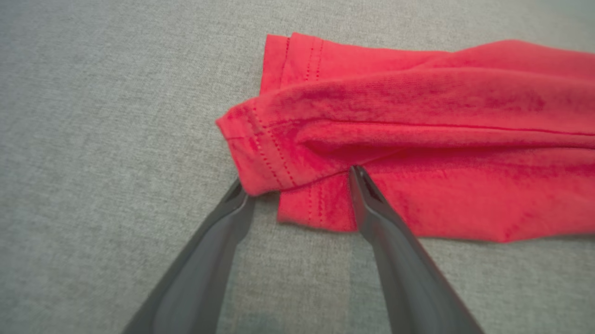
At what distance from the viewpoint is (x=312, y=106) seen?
0.09 metres

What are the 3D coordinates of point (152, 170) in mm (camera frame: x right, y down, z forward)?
(-66, 6, 99)

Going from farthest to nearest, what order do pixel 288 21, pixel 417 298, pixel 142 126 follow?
1. pixel 288 21
2. pixel 142 126
3. pixel 417 298

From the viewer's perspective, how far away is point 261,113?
82 mm

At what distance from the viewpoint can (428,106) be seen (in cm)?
9.1

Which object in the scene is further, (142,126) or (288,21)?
(288,21)

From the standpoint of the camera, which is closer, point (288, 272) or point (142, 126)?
point (288, 272)

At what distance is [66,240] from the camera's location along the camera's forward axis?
0.08m

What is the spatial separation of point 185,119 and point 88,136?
45mm

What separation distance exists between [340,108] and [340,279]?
0.07 metres

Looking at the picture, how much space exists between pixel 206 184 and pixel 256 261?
4.0 centimetres

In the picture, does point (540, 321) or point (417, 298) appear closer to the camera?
point (417, 298)

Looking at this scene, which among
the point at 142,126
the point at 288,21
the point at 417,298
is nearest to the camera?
the point at 417,298

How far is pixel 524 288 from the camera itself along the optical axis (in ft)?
0.31

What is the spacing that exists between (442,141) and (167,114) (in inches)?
5.07

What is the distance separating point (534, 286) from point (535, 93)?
0.09 m

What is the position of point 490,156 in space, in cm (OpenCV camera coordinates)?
(9.0, 0.0, 10.4)

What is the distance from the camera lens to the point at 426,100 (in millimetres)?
90

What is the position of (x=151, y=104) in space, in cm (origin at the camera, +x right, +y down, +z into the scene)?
(-7.6, -2.7, 11.5)

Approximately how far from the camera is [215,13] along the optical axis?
6.31 inches

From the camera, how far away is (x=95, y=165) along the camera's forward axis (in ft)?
0.32

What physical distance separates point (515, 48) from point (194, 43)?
0.597 feet

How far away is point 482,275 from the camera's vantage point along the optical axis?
94mm
